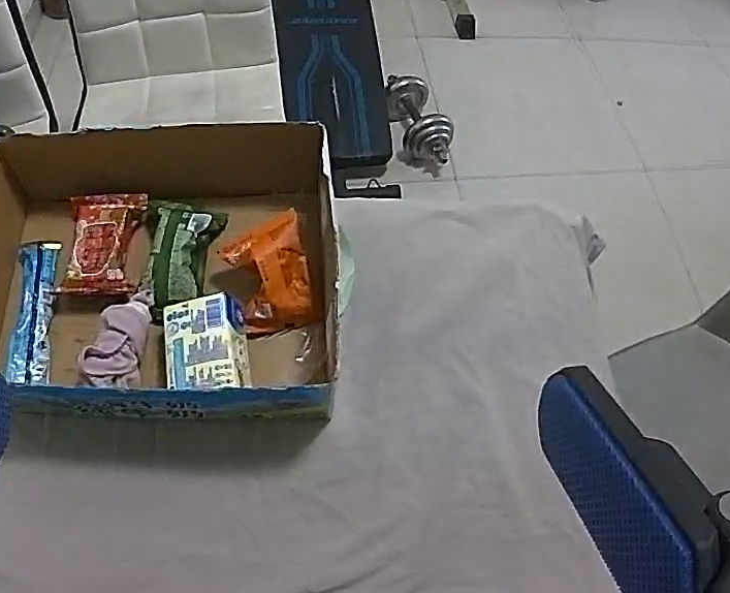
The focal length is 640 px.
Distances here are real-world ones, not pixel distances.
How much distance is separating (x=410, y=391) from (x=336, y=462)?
9.5cm

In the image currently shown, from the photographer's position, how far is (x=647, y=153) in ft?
5.768

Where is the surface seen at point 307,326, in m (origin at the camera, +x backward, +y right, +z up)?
(-0.598, -0.054, -0.029)

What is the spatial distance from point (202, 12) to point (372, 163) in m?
0.618

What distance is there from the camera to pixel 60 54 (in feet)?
5.722

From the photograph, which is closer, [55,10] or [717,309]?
[717,309]

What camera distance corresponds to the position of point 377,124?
1569 mm

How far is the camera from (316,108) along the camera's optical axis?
1.572m

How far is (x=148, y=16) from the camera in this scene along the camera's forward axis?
3.499ft

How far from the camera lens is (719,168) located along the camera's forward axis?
1.762 m

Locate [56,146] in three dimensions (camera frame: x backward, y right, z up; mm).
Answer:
(-560, -302, 142)

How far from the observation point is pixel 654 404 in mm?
908

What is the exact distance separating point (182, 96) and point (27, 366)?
77.1 centimetres

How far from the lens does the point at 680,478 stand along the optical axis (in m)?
0.089

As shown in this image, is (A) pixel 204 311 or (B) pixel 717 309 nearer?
(A) pixel 204 311

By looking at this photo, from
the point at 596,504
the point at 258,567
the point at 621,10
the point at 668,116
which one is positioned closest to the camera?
the point at 596,504

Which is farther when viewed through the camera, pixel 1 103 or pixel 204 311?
pixel 1 103

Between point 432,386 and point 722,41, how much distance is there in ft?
7.481

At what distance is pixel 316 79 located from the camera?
5.235 feet

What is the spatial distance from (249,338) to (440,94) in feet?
4.579

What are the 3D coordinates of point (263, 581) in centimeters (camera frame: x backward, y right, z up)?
(-49.3, -7.6, -24.1)

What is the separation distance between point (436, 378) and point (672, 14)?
2.255m

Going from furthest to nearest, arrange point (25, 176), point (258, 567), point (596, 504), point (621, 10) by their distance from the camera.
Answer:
point (621, 10) → point (25, 176) → point (258, 567) → point (596, 504)
